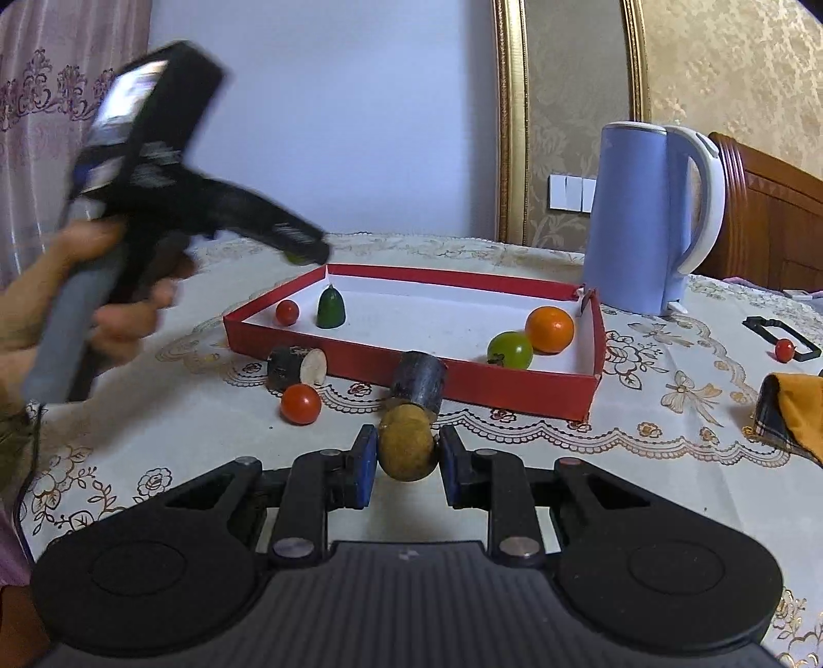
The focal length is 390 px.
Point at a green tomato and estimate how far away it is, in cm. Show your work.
Location: (510, 349)
Endpoints: (487, 347), (533, 351)
Size in pixels = sqrt((533 - 487)^2 + (351 - 347)^2) = 46 px
Actual size: about 3.4 cm
Depth = focal length * actual size / size in pixels = 390 * 3.4 / 46 = 28.8 cm
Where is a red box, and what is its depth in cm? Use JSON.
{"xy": [450, 314], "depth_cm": 40.0}
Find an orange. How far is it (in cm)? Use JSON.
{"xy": [550, 328], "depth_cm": 30.5}
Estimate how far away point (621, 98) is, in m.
0.733
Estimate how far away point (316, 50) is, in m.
0.886
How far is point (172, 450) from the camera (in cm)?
21.5
